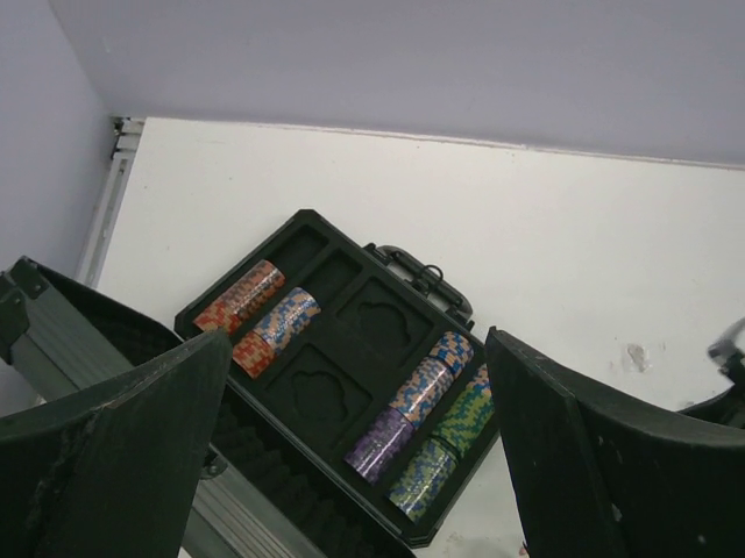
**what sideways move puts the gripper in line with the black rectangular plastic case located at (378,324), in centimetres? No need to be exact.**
Right 1 cm.

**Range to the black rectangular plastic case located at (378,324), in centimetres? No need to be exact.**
Approximately 52 cm.

